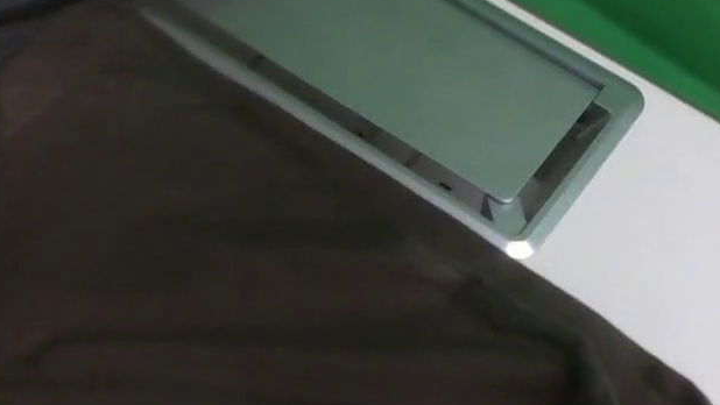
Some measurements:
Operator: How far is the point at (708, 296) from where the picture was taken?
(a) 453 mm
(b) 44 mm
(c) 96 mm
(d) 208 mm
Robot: (a)
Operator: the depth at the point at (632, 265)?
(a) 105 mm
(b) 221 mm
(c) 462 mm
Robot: (c)
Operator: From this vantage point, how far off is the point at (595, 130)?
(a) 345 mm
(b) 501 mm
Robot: (b)
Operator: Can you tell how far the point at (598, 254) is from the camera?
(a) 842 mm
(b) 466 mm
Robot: (b)
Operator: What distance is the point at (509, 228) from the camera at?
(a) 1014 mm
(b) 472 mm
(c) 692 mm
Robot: (b)
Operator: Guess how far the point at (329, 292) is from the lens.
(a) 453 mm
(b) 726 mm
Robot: (a)
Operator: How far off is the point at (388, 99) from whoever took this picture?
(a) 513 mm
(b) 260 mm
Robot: (a)
